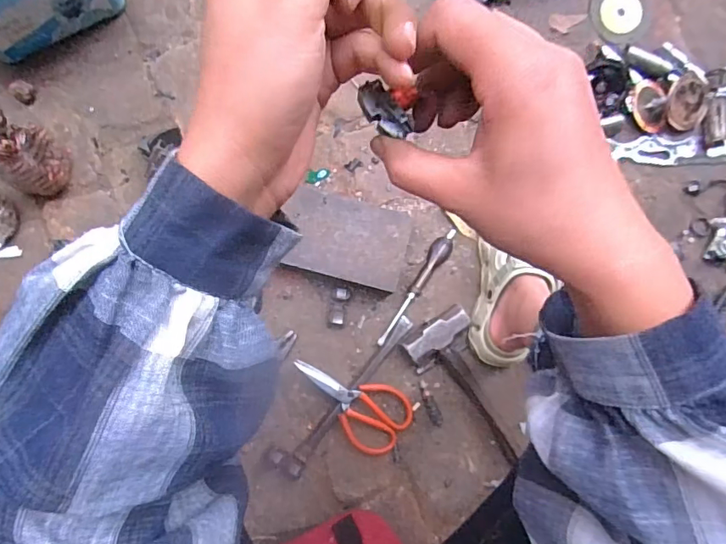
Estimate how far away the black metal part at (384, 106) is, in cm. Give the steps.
Edge pixels: (359, 86), (408, 136)
Physical size: about 3.4 cm
Size in pixels = sqrt((408 - 359)^2 + (136 - 86)^2) = 70 px
Focal length: about 490 px
Distance = focal length * physical size / size in pixels = 490 * 3.4 / 70 = 23.8 cm
